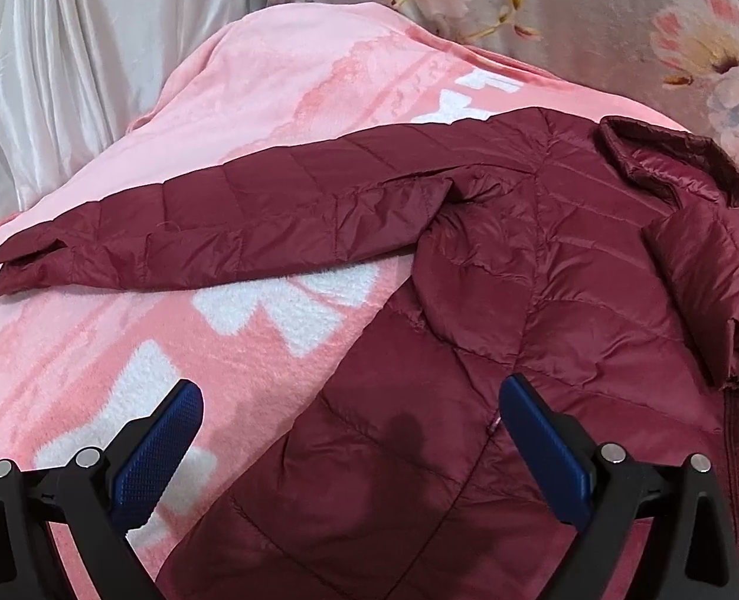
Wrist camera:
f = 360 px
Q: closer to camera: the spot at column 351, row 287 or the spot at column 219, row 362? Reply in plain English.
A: Of the spot at column 351, row 287 and the spot at column 219, row 362, the shallower in depth is the spot at column 219, row 362.
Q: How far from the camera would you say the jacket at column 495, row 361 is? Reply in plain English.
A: The range from the camera to the jacket at column 495, row 361 is 0.18 m.
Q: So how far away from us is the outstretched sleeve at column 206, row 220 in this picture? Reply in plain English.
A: The image puts the outstretched sleeve at column 206, row 220 at a depth of 0.23 m.
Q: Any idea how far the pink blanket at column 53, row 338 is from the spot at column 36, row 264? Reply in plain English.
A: Measured in 3D, the distance from the pink blanket at column 53, row 338 to the spot at column 36, row 264 is 0.06 m.
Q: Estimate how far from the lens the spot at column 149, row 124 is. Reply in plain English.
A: The camera sees the spot at column 149, row 124 at a depth of 0.37 m.
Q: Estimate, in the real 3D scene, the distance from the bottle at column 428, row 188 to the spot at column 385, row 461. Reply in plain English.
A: This photo doesn't show any bottle.
